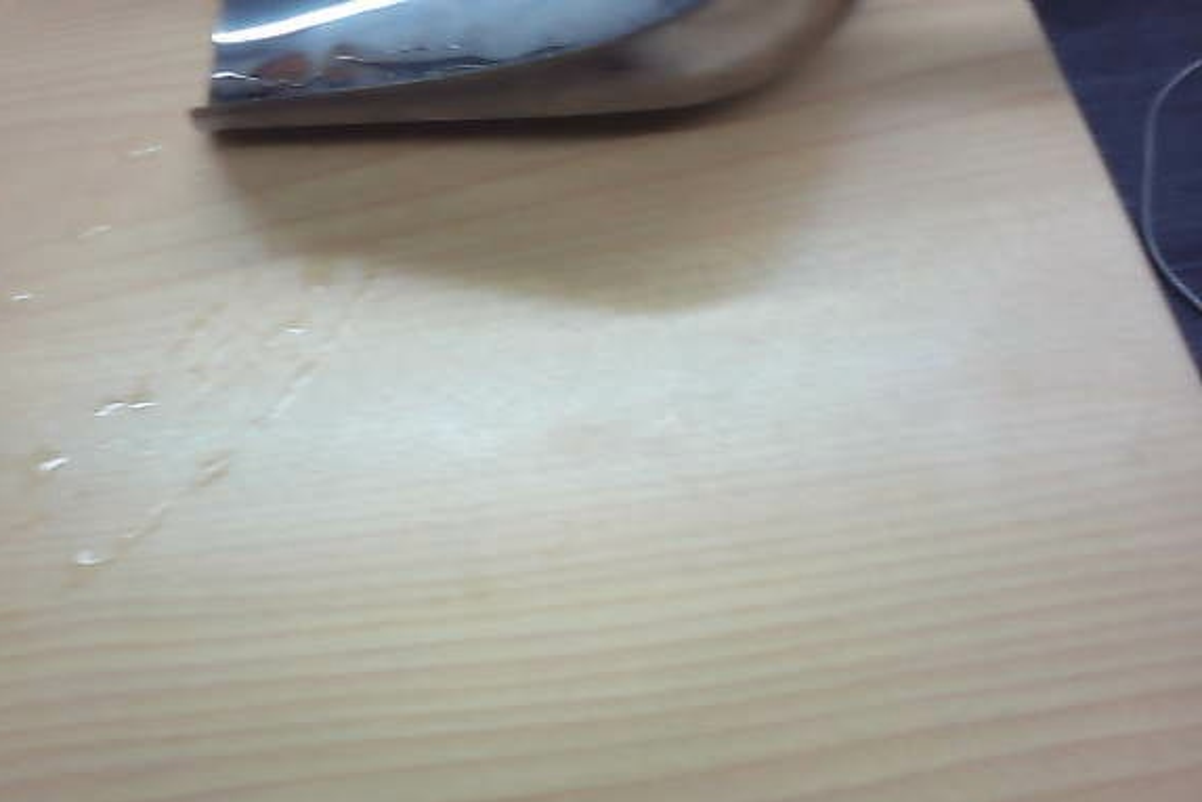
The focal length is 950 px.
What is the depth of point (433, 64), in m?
0.204
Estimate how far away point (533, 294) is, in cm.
19.7
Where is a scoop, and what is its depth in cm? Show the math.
Position in the image: (294, 61)
Endpoints: (215, 65), (791, 65)
Apparent span = 791 − 215 = 576 px
Actual span ≈ 13.0 cm
Distance from the camera = focal length × actual span / apparent span = 950 × 13.0 / 576 = 21.4 cm
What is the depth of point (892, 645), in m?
0.157
